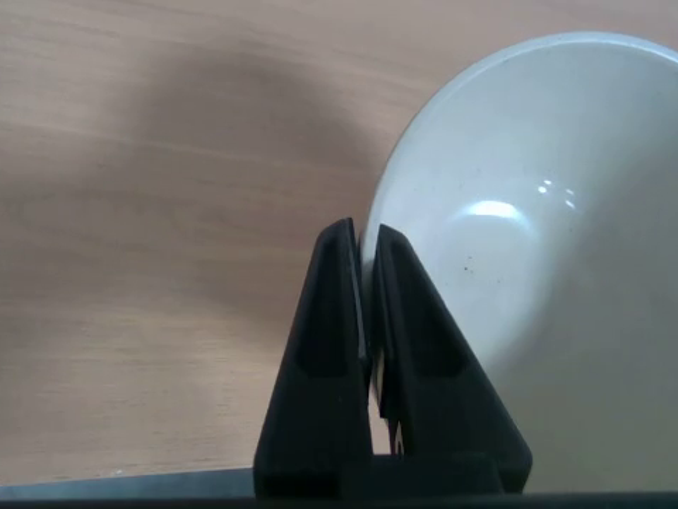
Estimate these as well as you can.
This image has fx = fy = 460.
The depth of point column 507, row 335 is 0.18 metres.
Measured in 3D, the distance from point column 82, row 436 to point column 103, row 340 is 0.04 metres.
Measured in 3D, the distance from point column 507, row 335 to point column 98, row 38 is 0.24 metres.
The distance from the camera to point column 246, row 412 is 0.20 metres.
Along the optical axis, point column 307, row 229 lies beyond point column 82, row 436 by 0.06 metres.
